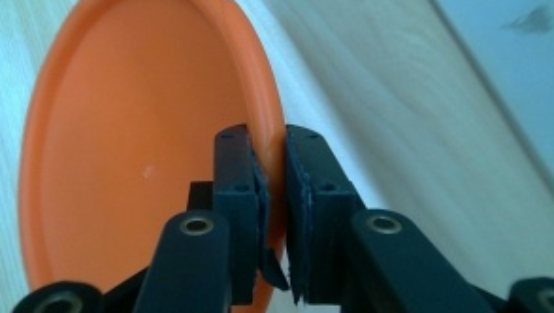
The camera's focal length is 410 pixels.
farthest of pixel (157, 148) and pixel (507, 187) = Pixel (507, 187).
pixel (549, 240) depth = 20.6 cm.
proximity winner pixel (257, 102) vs pixel (164, 142) = Pixel (257, 102).
depth to pixel (441, 298) = 5.7 cm.
range to pixel (125, 210) = 17.0 cm.
